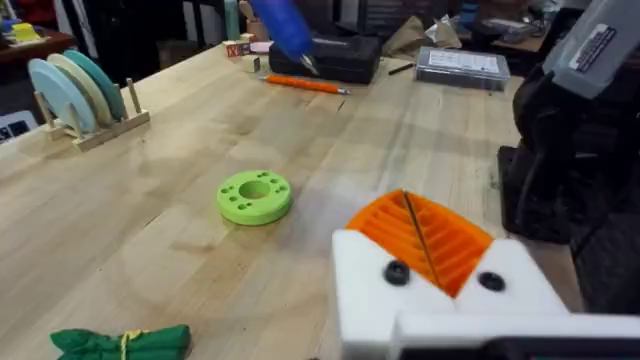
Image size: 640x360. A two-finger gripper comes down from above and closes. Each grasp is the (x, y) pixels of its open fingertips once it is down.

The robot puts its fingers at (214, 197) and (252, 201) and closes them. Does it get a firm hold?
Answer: Yes

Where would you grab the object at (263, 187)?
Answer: [[213, 213], [291, 214]]

